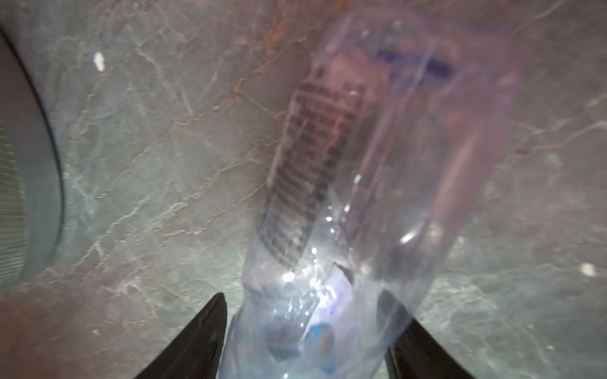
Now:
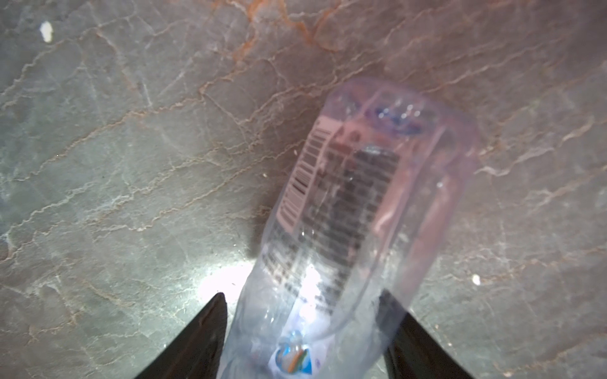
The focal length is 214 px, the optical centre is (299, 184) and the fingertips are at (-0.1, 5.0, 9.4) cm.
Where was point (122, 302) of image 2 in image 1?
[190, 298]
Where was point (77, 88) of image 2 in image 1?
[129, 109]
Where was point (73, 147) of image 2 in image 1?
[133, 163]
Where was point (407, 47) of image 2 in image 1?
out of view
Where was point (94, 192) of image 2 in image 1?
[155, 202]
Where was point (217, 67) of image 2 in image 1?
[248, 61]
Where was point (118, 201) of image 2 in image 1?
[175, 209]
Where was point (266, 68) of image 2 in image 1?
[298, 50]
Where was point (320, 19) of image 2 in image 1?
out of view
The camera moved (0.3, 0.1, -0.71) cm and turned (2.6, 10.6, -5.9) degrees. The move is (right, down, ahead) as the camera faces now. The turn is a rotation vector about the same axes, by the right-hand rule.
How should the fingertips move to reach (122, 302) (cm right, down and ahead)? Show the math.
Same point in image 1: (190, 298)
Lens distortion: small, but non-square pixels can throw off triangulation
Depth by eye ≈ 12.3 cm
Right of the camera ≈ -10.2 cm
Down from the camera ≈ 6.4 cm
Offset = (right, down, depth) − fingertips = (-10.2, 6.4, 12.3) − (-0.1, 5.0, 9.4) = (-10.1, 1.4, 2.9) cm
Between the fingers? no
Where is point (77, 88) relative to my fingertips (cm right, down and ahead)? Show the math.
Same point in image 1: (129, 109)
Lens distortion: small
Without the rotation = (129, 109) rotated by (-2.6, -10.6, 5.9) degrees = (67, 85)
Shift in x = 67 − 77 = -10 px
Pixels from centre = 67 − 299 = -232 px
Depth = (focal length × move right − pixels from centre × move ahead) ÷ shift = (214 × 0.3 − (-232) × (-0.71)) ÷ (-10) = (64.2 − 164.72) ÷ (-10) = -100.52 ÷ (-10) = 10.1 cm
Right of the camera ≈ -10.5 cm
Down from the camera ≈ -4.2 cm
Offset = (right, down, depth) − fingertips = (-10.5, -4.2, 10.1) − (-0.1, 5.0, 9.4) = (-10.4, -9.2, 0.7) cm
Between the fingers? no
